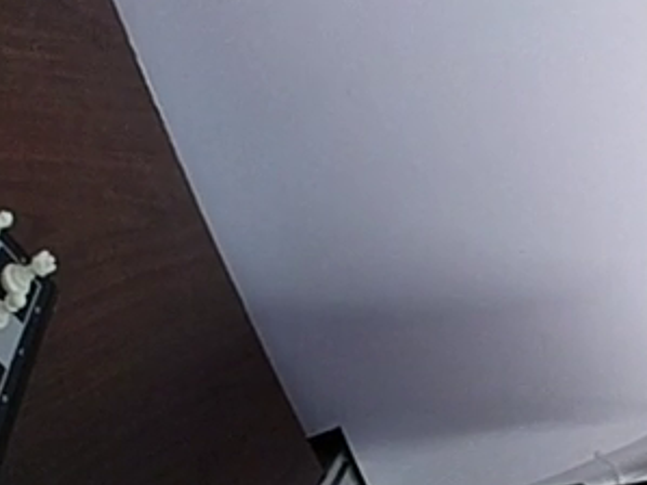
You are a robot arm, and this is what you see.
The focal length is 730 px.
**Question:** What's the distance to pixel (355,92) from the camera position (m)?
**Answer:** 0.691 m

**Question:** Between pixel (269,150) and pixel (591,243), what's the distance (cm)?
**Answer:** 32.2 cm

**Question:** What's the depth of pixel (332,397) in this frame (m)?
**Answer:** 0.717 m

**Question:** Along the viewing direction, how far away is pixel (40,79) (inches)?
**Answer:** 19.5 in

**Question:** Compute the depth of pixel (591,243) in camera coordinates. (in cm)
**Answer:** 64.8 cm

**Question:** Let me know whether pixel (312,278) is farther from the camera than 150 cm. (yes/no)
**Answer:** no

